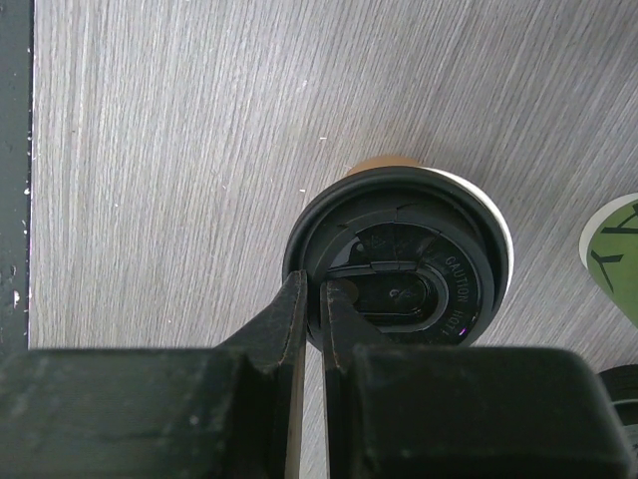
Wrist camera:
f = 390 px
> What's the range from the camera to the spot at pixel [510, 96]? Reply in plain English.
The distance from the camera to the spot at pixel [510, 96] is 215 millimeters.
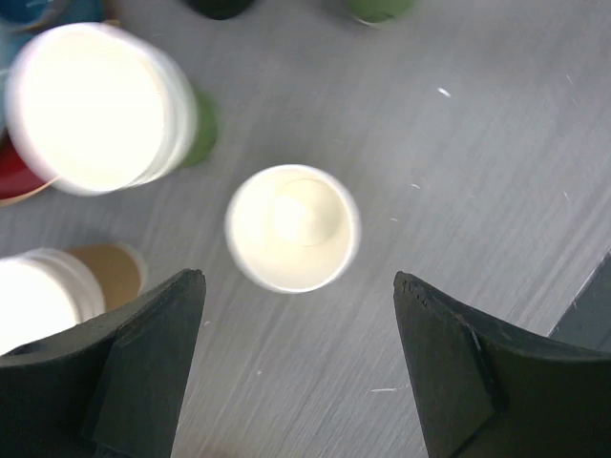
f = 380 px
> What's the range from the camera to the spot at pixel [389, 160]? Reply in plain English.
The distance from the camera to the spot at pixel [389, 160] is 327 millimeters.
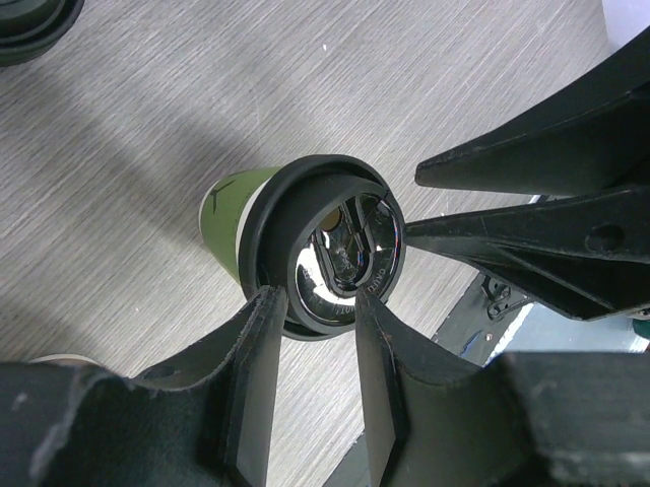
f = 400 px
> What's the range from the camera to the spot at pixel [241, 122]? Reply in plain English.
The distance from the camera to the spot at pixel [241, 122] is 263 millimeters.
